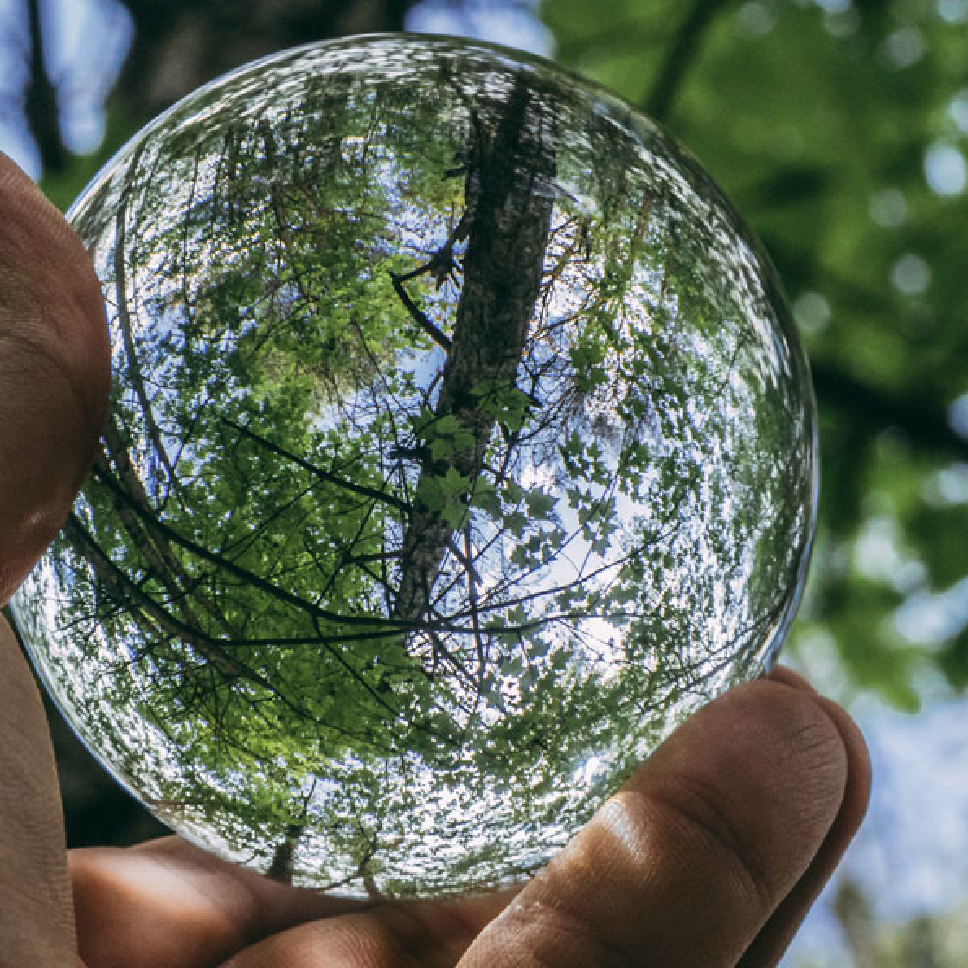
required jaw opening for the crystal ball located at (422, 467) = 0.08 meters.
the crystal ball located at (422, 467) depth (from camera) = 0.13 meters.
